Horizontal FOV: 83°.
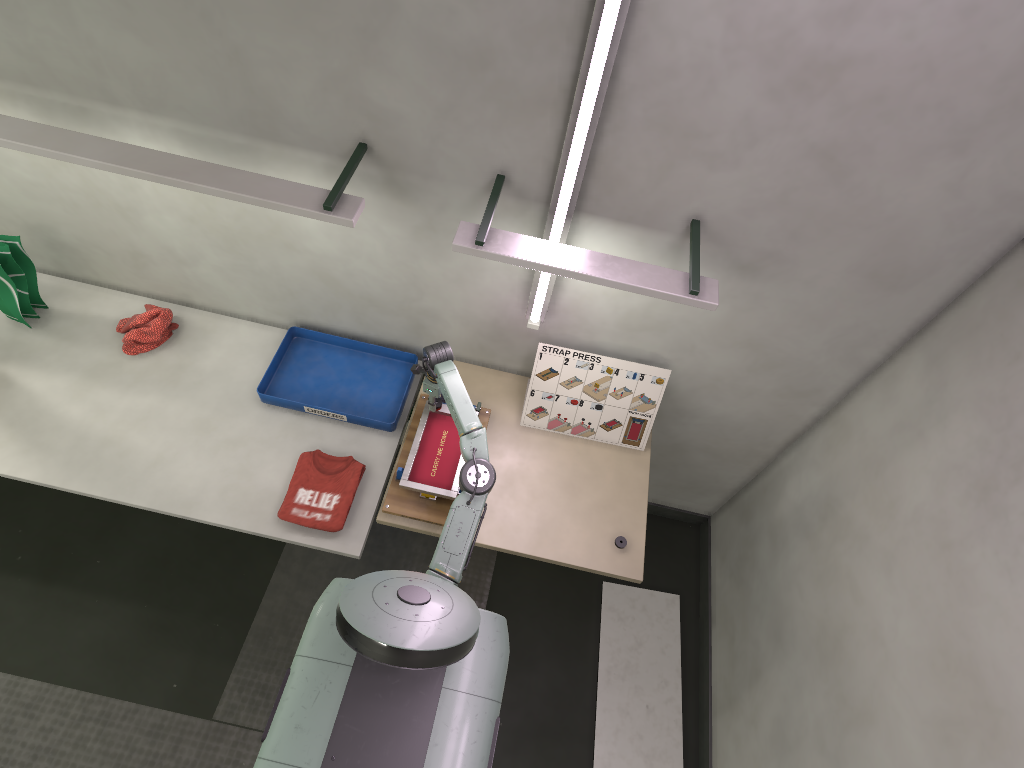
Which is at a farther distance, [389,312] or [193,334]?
[193,334]

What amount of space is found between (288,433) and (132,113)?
3.148 feet

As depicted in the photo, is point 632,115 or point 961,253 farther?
point 961,253

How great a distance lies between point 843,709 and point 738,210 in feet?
4.25

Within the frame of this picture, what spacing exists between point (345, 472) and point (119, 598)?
1255 mm

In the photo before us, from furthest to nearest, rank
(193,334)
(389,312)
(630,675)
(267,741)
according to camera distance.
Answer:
(630,675)
(193,334)
(389,312)
(267,741)

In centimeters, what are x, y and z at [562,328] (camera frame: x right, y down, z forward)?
(15.7, -17.2, 181.2)

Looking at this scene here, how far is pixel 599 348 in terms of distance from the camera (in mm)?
1857

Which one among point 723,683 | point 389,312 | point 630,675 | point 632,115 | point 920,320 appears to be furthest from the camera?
point 630,675

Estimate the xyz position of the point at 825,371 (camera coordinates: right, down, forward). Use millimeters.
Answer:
(938, -37, 1747)

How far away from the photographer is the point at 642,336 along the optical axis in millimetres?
1773

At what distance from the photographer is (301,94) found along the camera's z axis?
1.33 meters

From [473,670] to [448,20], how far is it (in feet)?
4.08

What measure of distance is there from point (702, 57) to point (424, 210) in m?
0.75

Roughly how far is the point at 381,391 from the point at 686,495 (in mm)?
1410

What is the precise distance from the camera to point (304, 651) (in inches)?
42.31

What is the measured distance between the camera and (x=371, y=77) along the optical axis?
1264mm

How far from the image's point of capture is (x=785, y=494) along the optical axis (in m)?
2.05

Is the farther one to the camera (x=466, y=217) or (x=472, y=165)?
(x=466, y=217)

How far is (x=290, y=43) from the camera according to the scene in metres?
1.24

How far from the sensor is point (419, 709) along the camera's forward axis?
1.03 m

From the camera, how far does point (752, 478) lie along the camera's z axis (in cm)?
233.2

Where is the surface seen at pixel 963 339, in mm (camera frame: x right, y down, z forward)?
(1074, -106, 1388)
